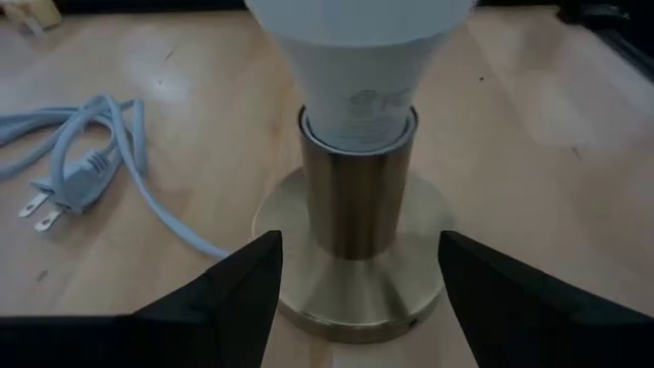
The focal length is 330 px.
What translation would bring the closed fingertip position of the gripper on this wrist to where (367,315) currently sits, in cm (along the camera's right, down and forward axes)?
(0.5, 3.3, 2.4)

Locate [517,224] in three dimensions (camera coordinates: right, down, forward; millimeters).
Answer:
(102, 20, 178)

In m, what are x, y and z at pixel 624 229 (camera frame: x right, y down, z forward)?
(0.157, 0.023, 0.174)

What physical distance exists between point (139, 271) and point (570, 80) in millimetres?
345

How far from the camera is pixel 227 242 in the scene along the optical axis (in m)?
0.174

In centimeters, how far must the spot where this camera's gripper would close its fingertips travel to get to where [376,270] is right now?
4.2

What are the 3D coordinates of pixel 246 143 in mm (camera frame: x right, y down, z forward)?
(-57, -30, 229)

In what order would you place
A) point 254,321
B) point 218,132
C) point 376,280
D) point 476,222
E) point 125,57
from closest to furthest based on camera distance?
point 254,321 < point 376,280 < point 476,222 < point 218,132 < point 125,57

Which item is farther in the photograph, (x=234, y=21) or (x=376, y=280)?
(x=234, y=21)

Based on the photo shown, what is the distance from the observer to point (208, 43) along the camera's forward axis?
338 mm

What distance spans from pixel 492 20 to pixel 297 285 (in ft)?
1.201

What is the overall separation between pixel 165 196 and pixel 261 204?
64mm

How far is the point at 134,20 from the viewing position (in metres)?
0.384

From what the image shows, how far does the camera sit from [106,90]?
0.926ft

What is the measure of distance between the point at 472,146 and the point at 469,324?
161 mm

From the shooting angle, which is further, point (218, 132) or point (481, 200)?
point (218, 132)

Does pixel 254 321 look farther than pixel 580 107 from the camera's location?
No

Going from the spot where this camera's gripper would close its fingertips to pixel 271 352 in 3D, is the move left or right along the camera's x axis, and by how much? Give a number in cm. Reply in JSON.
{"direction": "left", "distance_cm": 3.4}

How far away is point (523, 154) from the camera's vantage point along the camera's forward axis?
21.6 cm

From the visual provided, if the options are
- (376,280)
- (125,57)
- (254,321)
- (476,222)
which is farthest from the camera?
(125,57)

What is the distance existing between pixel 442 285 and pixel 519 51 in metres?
0.275

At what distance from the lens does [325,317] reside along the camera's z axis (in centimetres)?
13.4

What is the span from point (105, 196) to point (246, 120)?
0.344 feet

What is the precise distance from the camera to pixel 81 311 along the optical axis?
0.494 feet

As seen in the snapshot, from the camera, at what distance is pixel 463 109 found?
25.2 centimetres

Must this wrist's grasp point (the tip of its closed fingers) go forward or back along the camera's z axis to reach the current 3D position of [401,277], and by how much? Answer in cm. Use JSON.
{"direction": "forward", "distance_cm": 3.5}

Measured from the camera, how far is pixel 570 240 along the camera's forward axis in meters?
0.170
